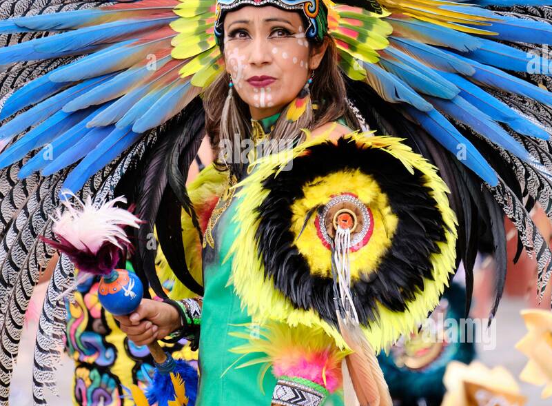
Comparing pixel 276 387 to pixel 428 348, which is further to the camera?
pixel 428 348

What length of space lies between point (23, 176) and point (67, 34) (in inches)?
14.7

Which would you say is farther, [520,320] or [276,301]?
[520,320]

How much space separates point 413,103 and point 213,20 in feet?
1.77

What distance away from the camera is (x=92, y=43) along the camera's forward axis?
2.43 metres

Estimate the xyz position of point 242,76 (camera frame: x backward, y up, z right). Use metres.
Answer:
(-2.19, 0.28, -0.07)

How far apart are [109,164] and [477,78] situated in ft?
3.05

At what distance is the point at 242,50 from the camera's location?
2.19m

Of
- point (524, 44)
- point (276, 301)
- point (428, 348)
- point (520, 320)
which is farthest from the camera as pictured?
point (520, 320)

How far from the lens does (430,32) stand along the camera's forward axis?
2272 millimetres

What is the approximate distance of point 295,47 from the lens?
86.9 inches

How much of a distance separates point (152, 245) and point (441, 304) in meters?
1.39

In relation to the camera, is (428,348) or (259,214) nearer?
(259,214)

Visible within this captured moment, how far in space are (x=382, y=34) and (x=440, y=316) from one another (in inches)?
57.4

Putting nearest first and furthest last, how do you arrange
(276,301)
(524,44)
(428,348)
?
(276,301)
(524,44)
(428,348)

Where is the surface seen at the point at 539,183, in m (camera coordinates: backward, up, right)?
(-2.36, 0.05, 0.63)

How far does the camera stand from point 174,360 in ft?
8.17

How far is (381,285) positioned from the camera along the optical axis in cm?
198

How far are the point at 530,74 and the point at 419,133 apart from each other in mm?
295

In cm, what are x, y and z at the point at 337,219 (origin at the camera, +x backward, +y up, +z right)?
(-198, -3, 12)

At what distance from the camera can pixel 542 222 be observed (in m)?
2.68

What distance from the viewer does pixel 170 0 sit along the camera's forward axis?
243 centimetres

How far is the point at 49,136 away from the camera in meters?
2.44
